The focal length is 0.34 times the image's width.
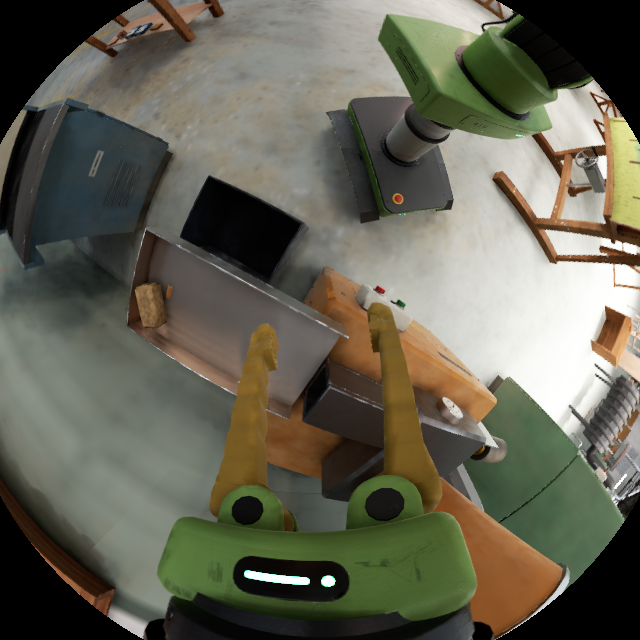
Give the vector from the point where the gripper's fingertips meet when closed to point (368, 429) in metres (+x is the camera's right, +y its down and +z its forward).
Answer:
(0.093, 0.207, 0.213)

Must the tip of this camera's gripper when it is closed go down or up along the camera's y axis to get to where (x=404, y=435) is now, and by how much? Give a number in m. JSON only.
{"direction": "down", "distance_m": 0.029}

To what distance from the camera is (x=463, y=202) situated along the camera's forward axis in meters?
0.96

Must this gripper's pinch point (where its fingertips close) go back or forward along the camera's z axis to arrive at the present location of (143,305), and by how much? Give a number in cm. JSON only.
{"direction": "forward", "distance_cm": 18.8}

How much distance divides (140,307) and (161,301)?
0.171 ft

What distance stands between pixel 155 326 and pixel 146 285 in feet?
0.29

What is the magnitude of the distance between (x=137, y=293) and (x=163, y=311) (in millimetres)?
74

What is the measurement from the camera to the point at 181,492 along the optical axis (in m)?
0.47

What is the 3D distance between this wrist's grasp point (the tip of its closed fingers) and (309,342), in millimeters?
267

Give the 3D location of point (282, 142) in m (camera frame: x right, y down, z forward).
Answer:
(-0.194, -0.920, 0.870)

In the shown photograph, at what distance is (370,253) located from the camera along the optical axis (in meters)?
1.08

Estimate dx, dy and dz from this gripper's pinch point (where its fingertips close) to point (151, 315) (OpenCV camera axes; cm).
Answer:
(-35.7, -1.6, 19.6)

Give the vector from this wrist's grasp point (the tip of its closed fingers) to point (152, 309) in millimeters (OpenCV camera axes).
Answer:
(-351, -29, 193)

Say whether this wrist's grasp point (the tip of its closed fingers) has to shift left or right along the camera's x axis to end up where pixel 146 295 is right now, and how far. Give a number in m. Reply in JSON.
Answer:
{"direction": "left", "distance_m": 0.360}

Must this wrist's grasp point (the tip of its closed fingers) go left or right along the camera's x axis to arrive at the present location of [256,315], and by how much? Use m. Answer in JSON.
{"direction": "left", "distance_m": 0.125}

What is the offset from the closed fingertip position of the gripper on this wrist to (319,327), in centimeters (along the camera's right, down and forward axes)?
(-0.2, 0.8, 25.2)

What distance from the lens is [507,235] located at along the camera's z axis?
1.00m

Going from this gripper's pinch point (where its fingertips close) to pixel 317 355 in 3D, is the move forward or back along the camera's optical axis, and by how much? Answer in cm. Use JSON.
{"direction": "forward", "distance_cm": 27.4}

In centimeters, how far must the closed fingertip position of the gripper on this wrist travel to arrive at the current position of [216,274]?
30.9

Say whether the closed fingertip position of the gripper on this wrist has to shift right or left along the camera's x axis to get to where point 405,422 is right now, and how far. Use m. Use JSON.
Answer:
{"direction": "right", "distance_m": 0.026}
